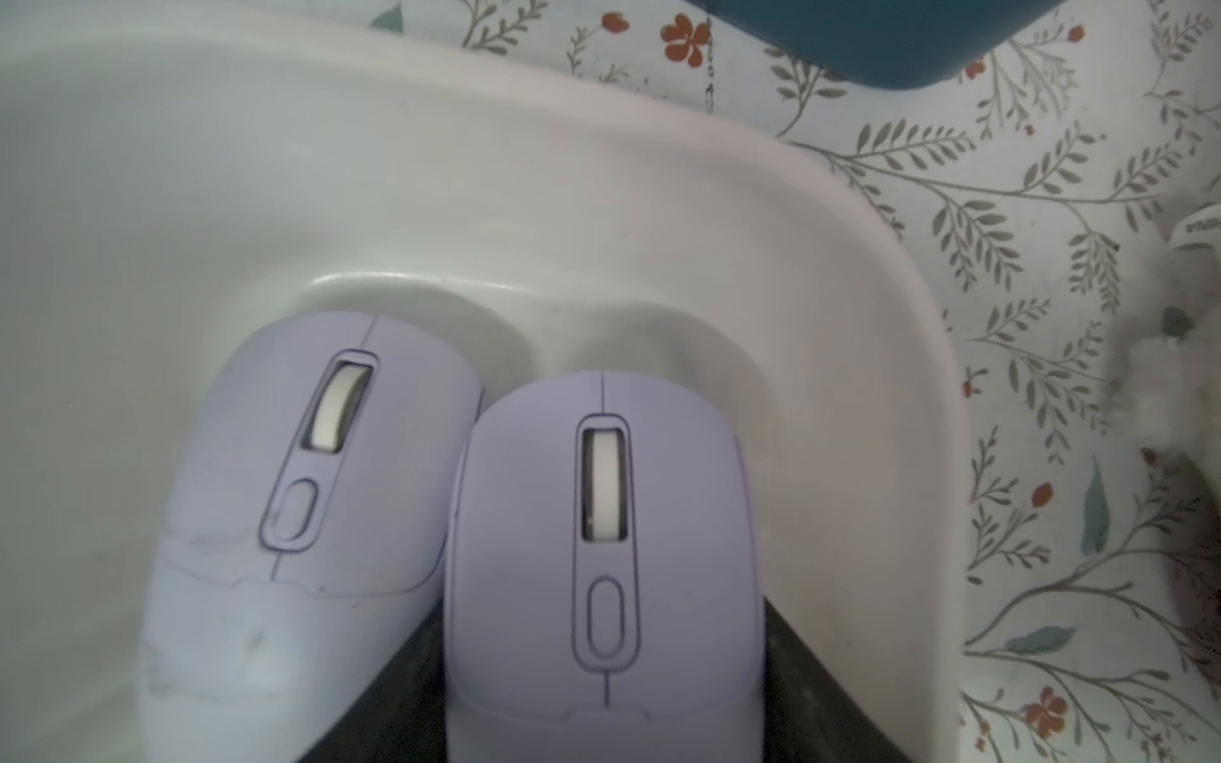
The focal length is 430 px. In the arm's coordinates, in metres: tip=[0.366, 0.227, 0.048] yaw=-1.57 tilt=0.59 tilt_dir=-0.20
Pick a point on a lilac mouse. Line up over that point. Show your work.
Lilac mouse: pixel (594, 529)
Spot straight below the gripper: (607, 618)
Error right in the picture ≈ -0.006 m
Error up in the picture ≈ 0.023 m
Picture right, in the arm's axes = (cos(yaw), sin(yaw)) = (cos(-1.57), sin(-1.57)) = (0.001, -1.000)
Picture up, in the arm's axes = (-sin(yaw), cos(yaw)) = (1.000, 0.001)
Move = error right × picture right + error up × picture up = -0.006 × (0.001, -1.000) + 0.023 × (1.000, 0.001) = (0.023, 0.006) m
New position = tip + move = (0.366, 0.227) + (0.023, 0.006) = (0.389, 0.233) m
Distance to move = √(0.023² + 0.006²) = 0.024 m
Lined up to begin with (within 0.02 m)? 0.024 ≥ 0.02, so no
